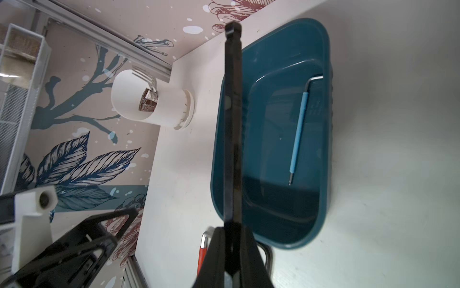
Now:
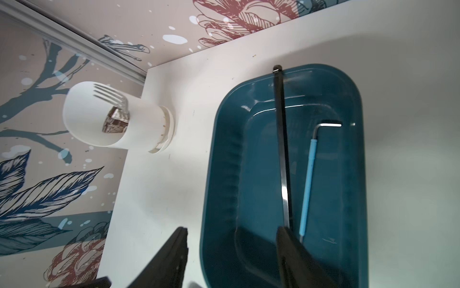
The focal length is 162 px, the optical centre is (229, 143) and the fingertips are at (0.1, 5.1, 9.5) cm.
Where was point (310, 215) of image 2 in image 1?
[299, 156]
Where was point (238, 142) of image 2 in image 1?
[244, 106]
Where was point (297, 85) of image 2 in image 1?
[288, 43]
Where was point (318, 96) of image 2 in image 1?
[307, 51]
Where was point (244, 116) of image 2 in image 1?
[248, 82]
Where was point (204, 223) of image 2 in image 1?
[213, 166]
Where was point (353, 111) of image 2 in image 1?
[323, 50]
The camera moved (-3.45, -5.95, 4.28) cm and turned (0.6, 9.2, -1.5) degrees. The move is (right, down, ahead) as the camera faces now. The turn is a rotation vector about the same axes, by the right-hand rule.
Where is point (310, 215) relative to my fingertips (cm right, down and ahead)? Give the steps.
In image 1: (299, 156)
Lens distortion: small, but non-square pixels can throw off triangulation
Depth by eye ≈ 19.3 cm
Right of the camera ≈ 9.7 cm
Down from the camera ≈ 8.0 cm
From the fingertips = (right, down, depth) - fingertips = (9.7, 8.0, 19.3) - (0.1, 5.1, 9.5) = (9.6, 2.9, 9.8) cm
Between the fingers? no
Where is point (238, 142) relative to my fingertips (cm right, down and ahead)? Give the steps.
In image 1: (244, 106)
Lens distortion: small, but non-square pixels can throw off triangulation
Depth by eye ≈ 25.3 cm
Right of the camera = (x - centre x) · depth / focal length = (238 - 229) · 25.3 / 162 = 1.4 cm
Down from the camera = (y - centre y) · depth / focal length = (142 - 143) · 25.3 / 162 = -0.2 cm
From the fingertips = (right, down, depth) - fingertips = (1.4, -0.2, 25.3) - (0.1, 5.1, 9.5) = (1.3, -5.3, 15.8) cm
Between the fingers? no
